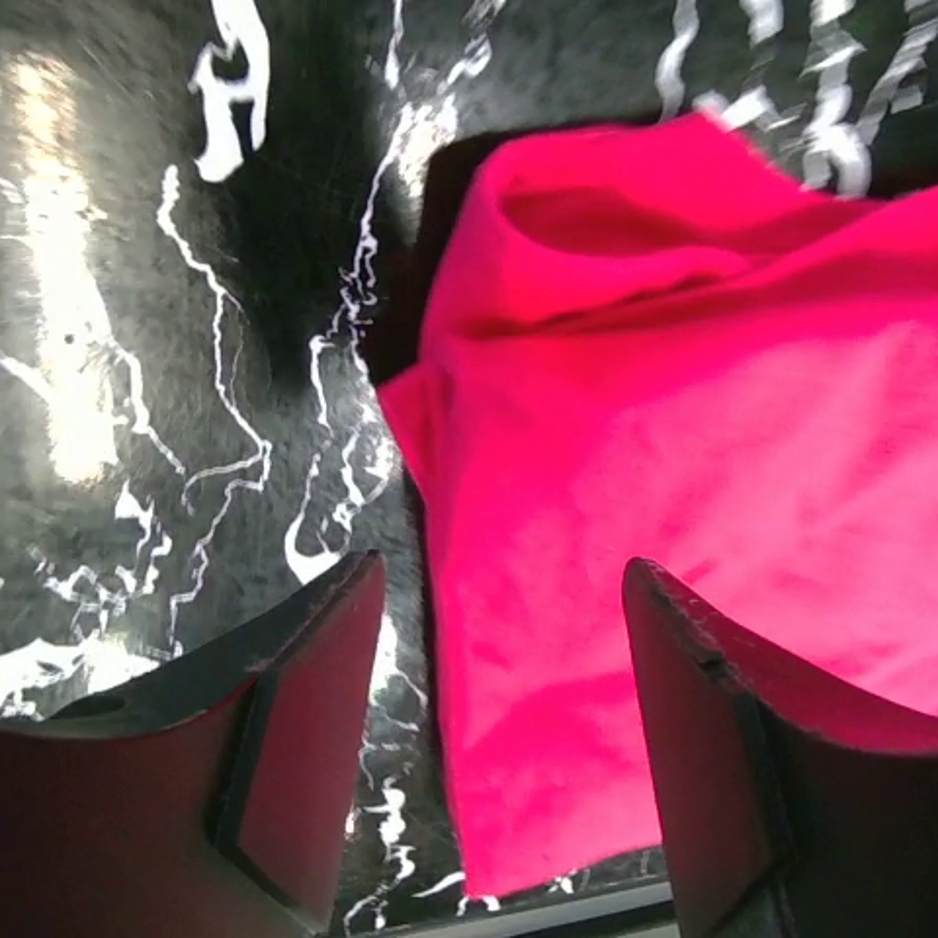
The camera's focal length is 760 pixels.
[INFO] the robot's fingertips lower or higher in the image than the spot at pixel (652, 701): higher
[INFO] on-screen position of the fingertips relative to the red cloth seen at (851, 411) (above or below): below
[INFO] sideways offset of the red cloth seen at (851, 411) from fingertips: 8.6 centimetres to the right
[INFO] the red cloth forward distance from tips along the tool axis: 5.4 centimetres
